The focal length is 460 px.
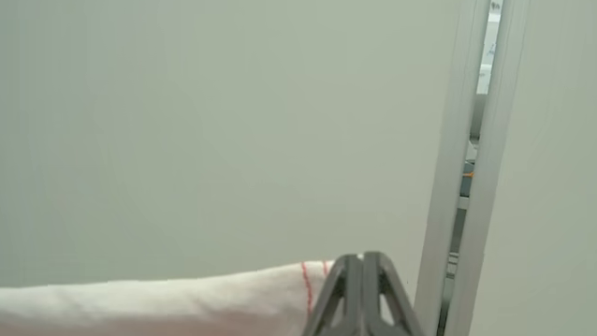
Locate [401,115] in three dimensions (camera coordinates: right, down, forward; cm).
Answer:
(12.7, -6.2, 56.0)

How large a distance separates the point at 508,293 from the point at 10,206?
2.332 ft

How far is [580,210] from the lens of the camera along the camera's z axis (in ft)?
1.612

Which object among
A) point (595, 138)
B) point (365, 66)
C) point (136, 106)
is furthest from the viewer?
point (136, 106)

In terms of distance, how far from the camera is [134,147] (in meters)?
0.683

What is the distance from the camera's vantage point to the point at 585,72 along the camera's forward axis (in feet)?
1.599

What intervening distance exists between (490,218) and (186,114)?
43.0 cm

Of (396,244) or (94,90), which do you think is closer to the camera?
(396,244)

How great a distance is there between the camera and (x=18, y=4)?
2.368 ft

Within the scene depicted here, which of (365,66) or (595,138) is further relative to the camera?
(365,66)

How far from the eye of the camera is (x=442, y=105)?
541mm

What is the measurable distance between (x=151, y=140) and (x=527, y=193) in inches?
19.82

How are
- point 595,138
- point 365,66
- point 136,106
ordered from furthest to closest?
point 136,106
point 365,66
point 595,138

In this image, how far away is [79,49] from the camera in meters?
0.713

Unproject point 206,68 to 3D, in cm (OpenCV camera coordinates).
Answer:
(-12.0, -13.1, 66.4)

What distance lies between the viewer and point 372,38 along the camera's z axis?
22.53 inches

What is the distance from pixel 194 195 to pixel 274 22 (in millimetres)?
250

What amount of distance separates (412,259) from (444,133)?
15.7 centimetres

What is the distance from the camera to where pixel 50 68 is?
0.711 m

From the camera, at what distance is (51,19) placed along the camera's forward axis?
2.343 feet

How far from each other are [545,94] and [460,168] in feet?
0.398

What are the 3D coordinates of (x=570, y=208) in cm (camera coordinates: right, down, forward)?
(31.1, 4.4, 49.6)

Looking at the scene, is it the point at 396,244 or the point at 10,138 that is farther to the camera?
the point at 10,138
